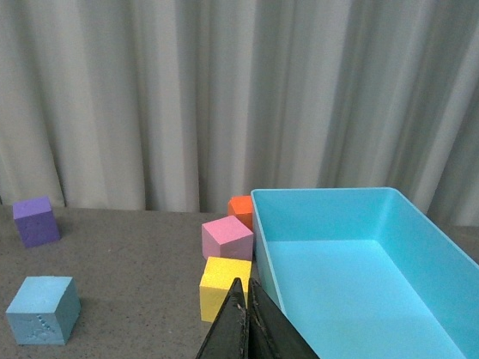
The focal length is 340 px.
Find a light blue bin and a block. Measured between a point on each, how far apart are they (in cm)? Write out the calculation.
Light blue bin: pixel (379, 291), depth ≈ 49.8 cm
Block: pixel (44, 311), depth ≈ 38.5 cm
Offset across the image ≈ 43.8 cm
Depth offset = 49.8 - 38.5 = 11.3 cm
Straight-line distance = √(offset across the image² + depth offset²) = √(43.8² + 11.3²) = 45.2 cm
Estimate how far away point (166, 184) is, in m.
0.69
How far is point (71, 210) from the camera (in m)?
0.70
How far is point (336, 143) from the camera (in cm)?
66.0
